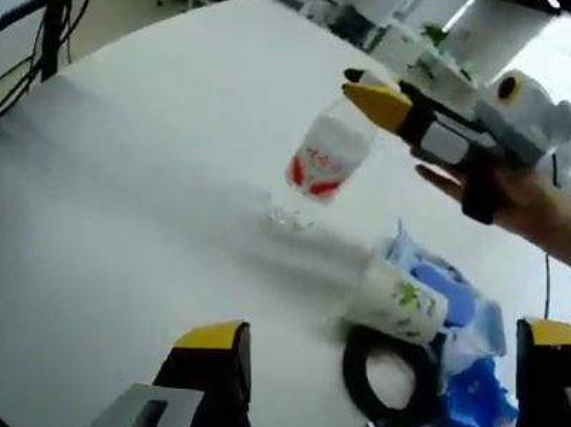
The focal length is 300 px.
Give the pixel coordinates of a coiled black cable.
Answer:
(389, 372)

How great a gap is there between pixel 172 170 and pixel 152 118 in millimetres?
84

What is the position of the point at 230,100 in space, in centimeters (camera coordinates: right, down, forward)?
(-8.6, -15.8, 40.9)

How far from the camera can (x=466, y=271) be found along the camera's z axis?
39.8 cm

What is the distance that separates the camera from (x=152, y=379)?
17.4 centimetres

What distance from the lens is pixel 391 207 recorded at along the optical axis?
417mm

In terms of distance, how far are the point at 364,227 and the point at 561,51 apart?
166.84 inches

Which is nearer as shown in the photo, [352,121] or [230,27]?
[352,121]

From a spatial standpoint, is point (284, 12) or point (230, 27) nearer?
point (230, 27)

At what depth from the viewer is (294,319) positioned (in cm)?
25.1

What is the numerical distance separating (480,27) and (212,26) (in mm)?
5857

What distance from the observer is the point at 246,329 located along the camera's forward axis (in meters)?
0.11

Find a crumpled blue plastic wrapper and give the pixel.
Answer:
(465, 336)

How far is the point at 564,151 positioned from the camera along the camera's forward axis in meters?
1.96

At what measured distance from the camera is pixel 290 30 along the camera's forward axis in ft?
2.41

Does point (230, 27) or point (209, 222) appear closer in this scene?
point (209, 222)

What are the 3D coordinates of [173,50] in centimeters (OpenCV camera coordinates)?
(-20.4, -25.7, 42.6)

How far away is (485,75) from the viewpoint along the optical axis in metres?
3.53

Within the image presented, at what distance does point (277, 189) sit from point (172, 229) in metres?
0.13
